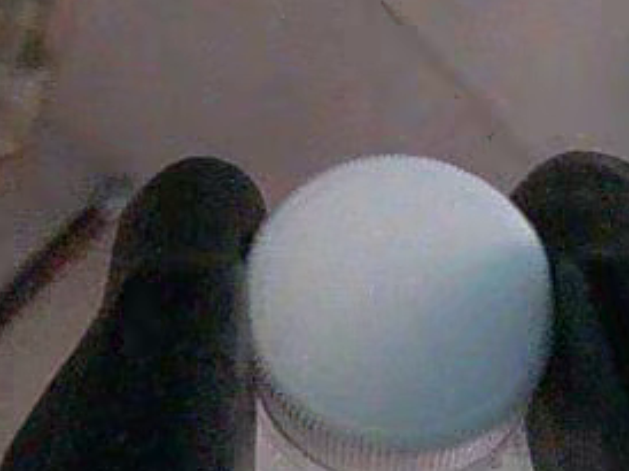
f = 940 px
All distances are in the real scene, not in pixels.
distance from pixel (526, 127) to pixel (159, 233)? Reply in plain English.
They're about 549 millimeters apart.
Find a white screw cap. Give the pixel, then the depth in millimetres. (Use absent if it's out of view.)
(400, 299), 82 millimeters
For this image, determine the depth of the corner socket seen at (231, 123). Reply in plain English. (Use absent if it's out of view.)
absent
